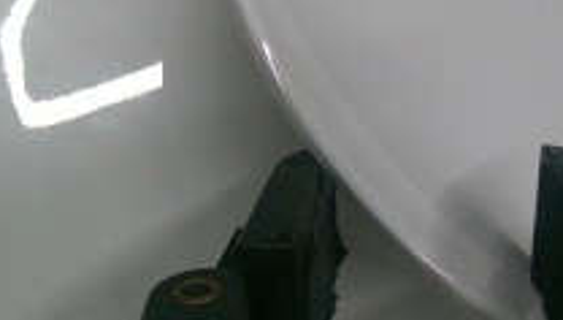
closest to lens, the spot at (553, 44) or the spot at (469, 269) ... the spot at (469, 269)
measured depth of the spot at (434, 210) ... 9 centimeters
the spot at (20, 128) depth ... 12 centimeters
